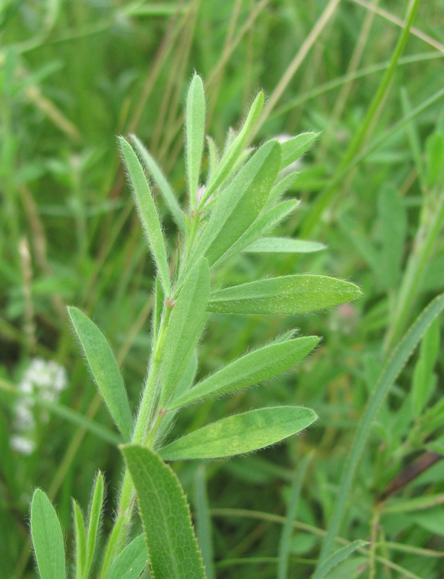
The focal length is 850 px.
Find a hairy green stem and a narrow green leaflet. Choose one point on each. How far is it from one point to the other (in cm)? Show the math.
Hairy green stem: pixel (143, 425), depth ≈ 8.6 cm
Narrow green leaflet: pixel (146, 212), depth ≈ 9.0 cm
Gap across the image ≈ 2.2 cm
Depth gap = 9.0 − 8.6 = 0.4 cm
Straight-line distance = √(gap across the image² + depth gap²) = √(2.2² + 0.4²) = 2.2 cm
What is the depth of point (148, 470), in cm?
7.8
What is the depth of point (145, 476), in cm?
7.9
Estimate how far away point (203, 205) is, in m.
0.09
